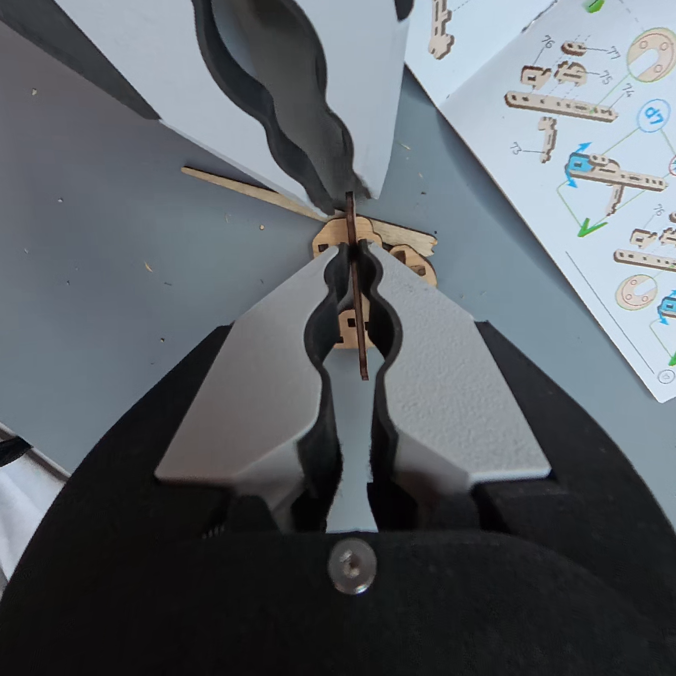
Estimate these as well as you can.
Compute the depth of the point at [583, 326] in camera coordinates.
Around 16 centimetres.
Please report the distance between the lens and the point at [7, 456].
It's 28 centimetres away.
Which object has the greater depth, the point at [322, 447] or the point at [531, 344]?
The point at [531, 344], by depth.
